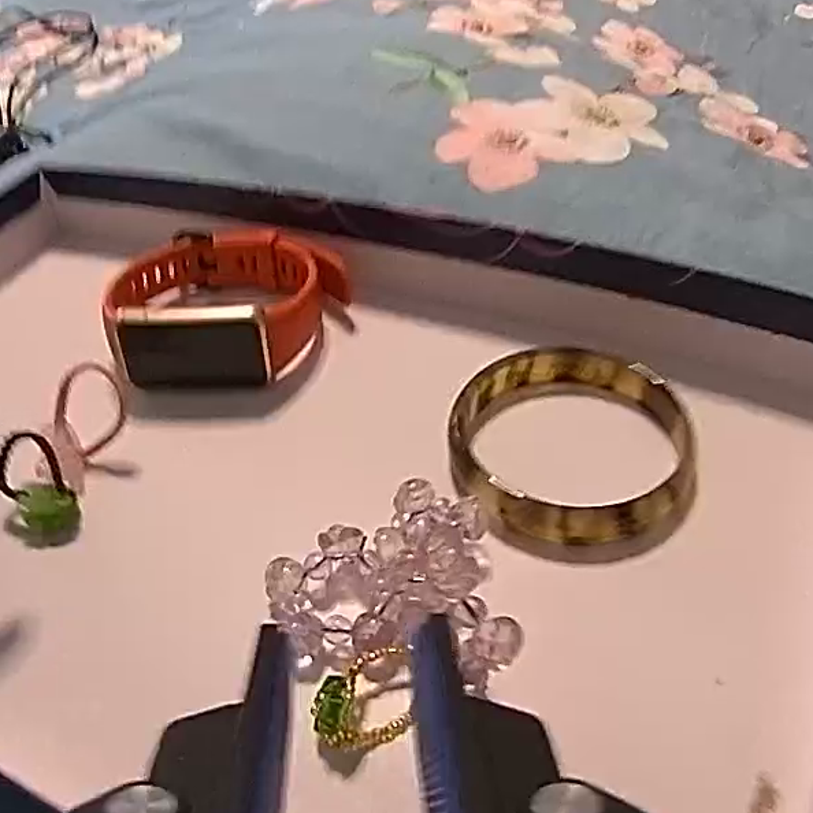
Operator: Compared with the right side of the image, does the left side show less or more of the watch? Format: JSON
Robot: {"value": "more"}
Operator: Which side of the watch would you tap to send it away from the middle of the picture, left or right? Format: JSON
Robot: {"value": "right"}
